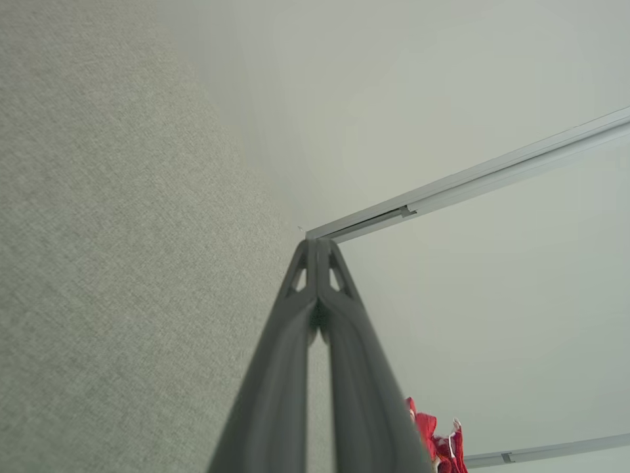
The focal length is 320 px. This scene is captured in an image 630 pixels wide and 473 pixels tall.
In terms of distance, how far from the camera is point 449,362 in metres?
0.968

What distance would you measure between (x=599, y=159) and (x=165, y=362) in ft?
2.647

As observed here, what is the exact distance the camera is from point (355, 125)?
2.130 ft

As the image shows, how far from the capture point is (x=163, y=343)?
201mm

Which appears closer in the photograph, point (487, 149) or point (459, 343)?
point (487, 149)

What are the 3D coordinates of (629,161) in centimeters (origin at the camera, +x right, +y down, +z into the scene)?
(62.5, -14.8, 59.5)

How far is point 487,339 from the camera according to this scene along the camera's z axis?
0.897m

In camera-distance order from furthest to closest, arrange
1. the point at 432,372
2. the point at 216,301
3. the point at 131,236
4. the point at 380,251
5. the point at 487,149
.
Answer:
1. the point at 432,372
2. the point at 380,251
3. the point at 487,149
4. the point at 216,301
5. the point at 131,236

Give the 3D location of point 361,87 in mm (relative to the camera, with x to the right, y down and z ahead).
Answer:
(91, -288, 610)

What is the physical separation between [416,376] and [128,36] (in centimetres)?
108.5

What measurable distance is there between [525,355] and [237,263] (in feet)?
3.159

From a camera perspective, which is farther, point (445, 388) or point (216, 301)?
point (445, 388)

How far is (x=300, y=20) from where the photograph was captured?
1.864 ft

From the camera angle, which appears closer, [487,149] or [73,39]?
[73,39]

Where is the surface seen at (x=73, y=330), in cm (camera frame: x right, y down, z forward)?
(-11.9, 4.6, 16.1)

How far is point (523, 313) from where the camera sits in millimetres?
827

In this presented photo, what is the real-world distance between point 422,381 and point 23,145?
1.117 meters

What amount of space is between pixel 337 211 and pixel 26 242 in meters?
0.638

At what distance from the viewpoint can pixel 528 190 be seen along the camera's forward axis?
0.661 metres

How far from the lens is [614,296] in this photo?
0.755 m

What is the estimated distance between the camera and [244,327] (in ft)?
0.885

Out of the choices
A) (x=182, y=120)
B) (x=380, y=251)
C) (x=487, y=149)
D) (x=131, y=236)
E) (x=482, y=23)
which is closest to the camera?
(x=131, y=236)

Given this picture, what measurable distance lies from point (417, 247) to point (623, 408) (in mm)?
855
